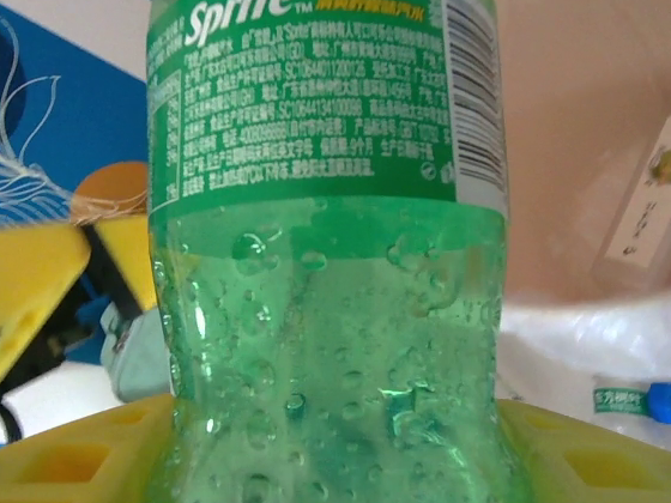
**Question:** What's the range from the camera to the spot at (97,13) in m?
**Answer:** 0.611

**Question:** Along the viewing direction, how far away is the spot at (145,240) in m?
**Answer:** 0.256

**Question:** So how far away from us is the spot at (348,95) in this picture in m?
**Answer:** 0.068

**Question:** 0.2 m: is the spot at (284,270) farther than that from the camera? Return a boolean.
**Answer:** false

